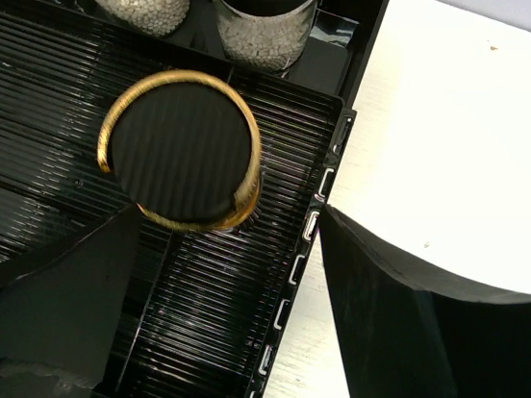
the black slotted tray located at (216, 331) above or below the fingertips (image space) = Below
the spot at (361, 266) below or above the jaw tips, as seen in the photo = Below
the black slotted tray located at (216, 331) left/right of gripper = Left
